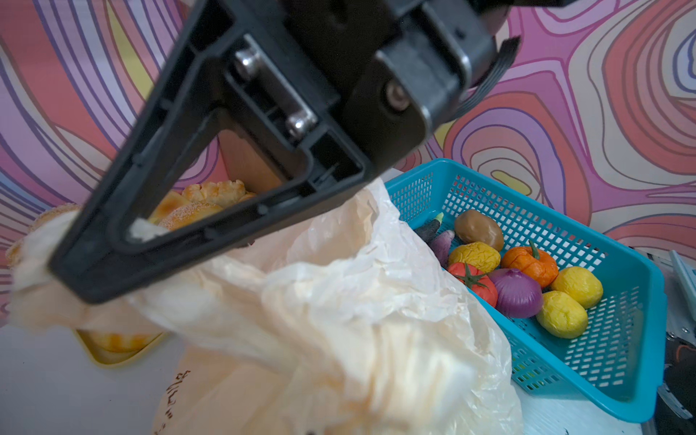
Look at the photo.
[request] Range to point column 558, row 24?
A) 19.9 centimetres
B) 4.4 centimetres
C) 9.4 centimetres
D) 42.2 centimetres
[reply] D
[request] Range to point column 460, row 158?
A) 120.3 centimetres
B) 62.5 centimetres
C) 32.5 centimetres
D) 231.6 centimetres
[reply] B
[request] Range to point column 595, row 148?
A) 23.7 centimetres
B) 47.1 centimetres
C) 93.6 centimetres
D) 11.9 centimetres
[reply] B
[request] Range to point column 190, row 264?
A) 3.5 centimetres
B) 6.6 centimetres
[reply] B
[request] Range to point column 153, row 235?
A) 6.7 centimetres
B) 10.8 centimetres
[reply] A
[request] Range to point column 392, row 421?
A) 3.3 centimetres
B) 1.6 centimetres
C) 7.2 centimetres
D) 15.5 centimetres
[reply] C
